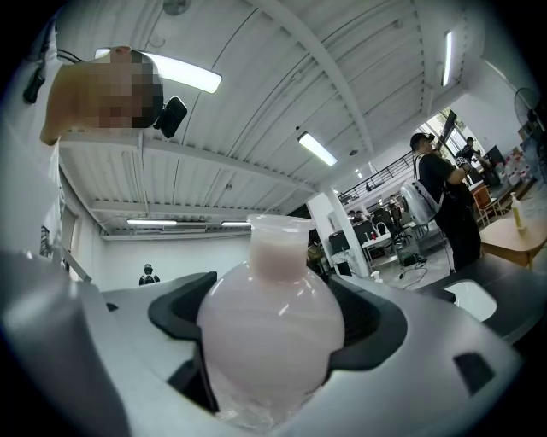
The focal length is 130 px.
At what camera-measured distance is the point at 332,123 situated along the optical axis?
1.766m

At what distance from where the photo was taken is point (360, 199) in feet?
20.210

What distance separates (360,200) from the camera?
6.159 metres

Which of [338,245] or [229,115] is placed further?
[338,245]

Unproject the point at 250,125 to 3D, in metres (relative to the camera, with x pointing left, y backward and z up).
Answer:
(0.296, -1.516, 1.185)

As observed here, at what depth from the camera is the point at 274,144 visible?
1953 millimetres

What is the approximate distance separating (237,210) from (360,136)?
11.578 ft

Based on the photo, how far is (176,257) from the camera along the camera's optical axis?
320.1 cm

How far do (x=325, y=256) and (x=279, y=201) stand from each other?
87.39 inches

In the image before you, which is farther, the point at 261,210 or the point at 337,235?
the point at 261,210

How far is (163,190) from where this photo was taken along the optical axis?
1.994m

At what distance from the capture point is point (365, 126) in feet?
5.526

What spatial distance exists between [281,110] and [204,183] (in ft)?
5.977

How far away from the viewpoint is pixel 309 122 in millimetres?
1688

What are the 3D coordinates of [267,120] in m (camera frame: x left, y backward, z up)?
(0.067, -1.524, 1.256)

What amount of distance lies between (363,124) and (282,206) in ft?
10.609

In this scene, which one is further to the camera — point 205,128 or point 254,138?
point 254,138
